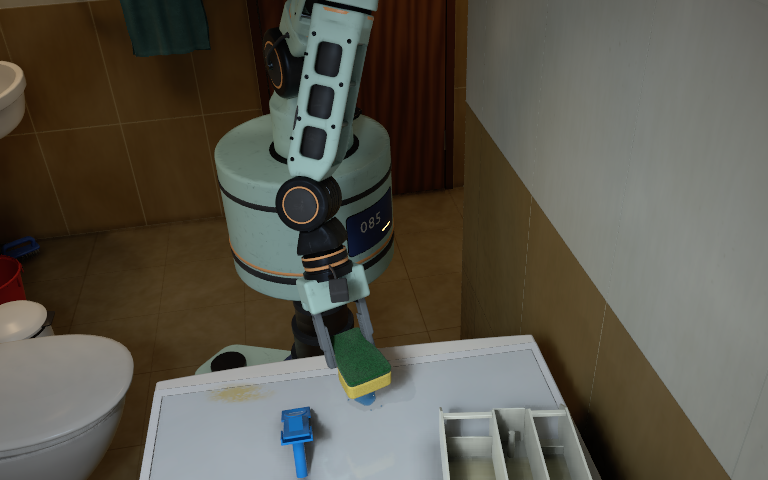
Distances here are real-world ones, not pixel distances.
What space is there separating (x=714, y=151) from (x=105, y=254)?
2.66 m

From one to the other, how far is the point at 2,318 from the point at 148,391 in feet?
1.58

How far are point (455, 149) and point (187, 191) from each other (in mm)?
1171

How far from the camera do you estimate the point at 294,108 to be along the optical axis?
4.225 ft

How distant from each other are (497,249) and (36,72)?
2006 mm

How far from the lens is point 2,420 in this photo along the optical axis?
159.0 centimetres

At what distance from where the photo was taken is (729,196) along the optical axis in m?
0.73

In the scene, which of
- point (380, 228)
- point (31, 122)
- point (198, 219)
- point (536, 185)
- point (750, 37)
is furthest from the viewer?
point (198, 219)

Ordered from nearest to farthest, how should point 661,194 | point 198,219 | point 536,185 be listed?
point 661,194, point 536,185, point 198,219

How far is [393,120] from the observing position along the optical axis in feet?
10.02

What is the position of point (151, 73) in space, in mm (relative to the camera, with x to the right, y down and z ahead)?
(-892, -639, 2779)

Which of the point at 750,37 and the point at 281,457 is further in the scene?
the point at 281,457

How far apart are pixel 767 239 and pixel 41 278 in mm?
2743

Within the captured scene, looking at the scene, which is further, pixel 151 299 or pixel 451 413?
pixel 151 299

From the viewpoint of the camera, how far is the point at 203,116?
2.91 meters

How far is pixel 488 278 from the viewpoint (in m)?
1.71

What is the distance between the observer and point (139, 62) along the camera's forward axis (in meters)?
2.75

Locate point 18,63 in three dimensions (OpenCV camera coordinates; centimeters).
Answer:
(-135.0, -65.2, 267.4)

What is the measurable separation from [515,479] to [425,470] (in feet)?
0.39

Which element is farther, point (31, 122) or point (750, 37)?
point (31, 122)

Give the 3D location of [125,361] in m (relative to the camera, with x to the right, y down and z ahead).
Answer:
(-0.621, 0.292, 1.738)

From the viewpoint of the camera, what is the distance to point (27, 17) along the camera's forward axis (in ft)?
8.51

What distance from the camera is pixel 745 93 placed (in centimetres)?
68.9
